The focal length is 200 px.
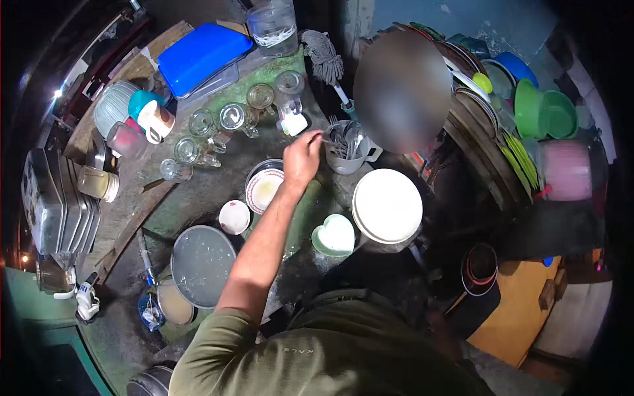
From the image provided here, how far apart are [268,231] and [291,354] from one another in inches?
9.29

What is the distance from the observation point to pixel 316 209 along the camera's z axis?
0.95m

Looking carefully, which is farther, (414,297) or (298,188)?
(414,297)

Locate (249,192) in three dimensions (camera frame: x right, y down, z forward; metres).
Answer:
(-0.265, -0.072, 0.843)

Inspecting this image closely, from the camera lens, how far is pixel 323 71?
0.56m

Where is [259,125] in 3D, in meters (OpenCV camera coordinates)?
(-0.194, -0.312, 0.700)

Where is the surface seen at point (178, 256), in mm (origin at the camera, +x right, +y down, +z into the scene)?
(-630, 226, 792)

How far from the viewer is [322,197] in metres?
0.95

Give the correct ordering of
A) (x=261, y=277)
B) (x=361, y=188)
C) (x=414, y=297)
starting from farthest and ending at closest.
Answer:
(x=414, y=297) → (x=361, y=188) → (x=261, y=277)

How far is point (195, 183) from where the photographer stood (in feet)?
2.18

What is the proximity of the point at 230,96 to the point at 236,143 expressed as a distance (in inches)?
8.89

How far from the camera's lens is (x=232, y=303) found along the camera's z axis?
28.3 cm

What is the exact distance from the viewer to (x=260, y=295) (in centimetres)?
34.2

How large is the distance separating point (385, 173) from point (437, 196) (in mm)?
881

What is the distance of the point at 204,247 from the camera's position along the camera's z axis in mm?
809

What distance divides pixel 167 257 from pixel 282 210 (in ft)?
2.89

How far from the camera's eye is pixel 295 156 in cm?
41.2

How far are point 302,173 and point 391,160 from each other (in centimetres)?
114.4

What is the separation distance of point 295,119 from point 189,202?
53.0cm

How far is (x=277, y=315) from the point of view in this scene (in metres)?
0.77

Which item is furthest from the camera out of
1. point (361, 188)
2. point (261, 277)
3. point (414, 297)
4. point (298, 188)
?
point (414, 297)

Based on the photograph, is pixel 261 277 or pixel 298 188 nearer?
pixel 261 277

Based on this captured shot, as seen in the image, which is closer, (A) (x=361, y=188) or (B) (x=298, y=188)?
(B) (x=298, y=188)
